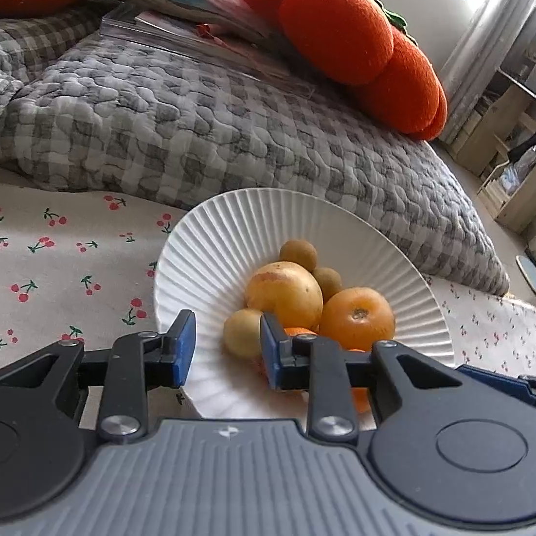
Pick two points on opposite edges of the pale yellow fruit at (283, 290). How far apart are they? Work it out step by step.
Physical size ≈ 4.7 cm
Opposite edges: (254, 274), (321, 313)
Size in pixels = √((321 − 254)² + (313 − 274)²) = 78 px
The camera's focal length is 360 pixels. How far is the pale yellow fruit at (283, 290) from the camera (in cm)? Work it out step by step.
Distance from the camera = focal length × physical size / size in pixels = 360 × 4.7 / 78 = 21.7 cm
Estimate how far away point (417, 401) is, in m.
0.061
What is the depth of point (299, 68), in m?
0.415
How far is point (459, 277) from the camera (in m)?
0.351
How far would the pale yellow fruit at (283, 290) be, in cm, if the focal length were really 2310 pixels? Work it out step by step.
Distance from the camera = focal length × physical size / size in pixels = 2310 × 4.7 / 78 = 139.2 cm
